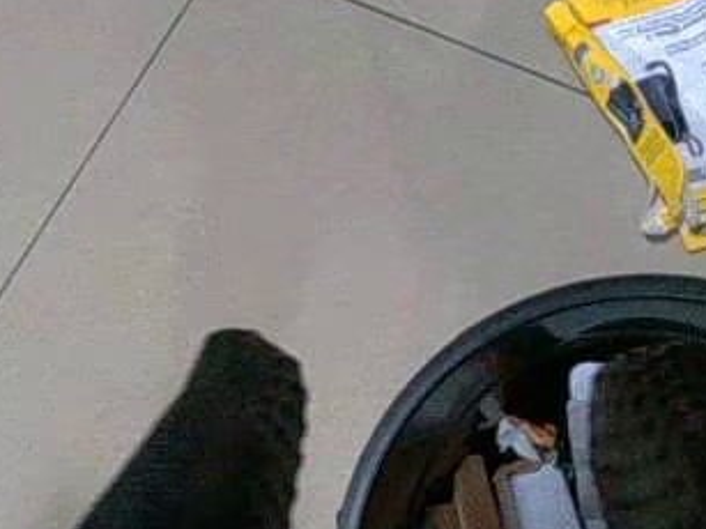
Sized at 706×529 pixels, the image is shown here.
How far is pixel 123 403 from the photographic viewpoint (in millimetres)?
674

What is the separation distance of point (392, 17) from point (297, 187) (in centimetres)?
15.3

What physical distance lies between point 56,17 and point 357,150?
306 mm

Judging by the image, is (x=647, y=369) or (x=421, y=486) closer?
(x=647, y=369)

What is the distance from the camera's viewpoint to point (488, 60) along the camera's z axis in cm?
68.7

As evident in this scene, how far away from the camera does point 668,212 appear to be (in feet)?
1.988

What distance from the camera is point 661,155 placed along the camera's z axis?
0.599 metres

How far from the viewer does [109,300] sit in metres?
0.704

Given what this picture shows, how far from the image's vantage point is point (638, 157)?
615mm

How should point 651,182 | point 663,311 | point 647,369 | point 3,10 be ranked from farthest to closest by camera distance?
point 3,10, point 651,182, point 663,311, point 647,369

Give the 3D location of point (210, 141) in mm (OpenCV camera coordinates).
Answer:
(-110, -94, 727)

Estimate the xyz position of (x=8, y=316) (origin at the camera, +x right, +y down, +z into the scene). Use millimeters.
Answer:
(-265, 40, 721)

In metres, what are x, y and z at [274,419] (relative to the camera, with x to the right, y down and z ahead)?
(-0.007, 0.014, 0.084)

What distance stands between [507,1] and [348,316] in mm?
267

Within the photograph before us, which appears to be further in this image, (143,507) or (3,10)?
(3,10)

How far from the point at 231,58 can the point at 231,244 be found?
0.518 ft

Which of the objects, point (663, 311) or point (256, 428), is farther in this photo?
point (663, 311)

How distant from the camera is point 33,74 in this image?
79.1cm

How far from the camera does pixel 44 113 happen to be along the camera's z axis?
30.52 inches

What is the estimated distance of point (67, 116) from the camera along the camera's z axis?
0.769 m

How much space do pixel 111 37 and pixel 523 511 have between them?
0.527 m

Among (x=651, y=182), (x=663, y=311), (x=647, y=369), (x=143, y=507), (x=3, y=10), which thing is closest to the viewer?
(x=143, y=507)

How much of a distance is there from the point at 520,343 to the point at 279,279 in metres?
0.308
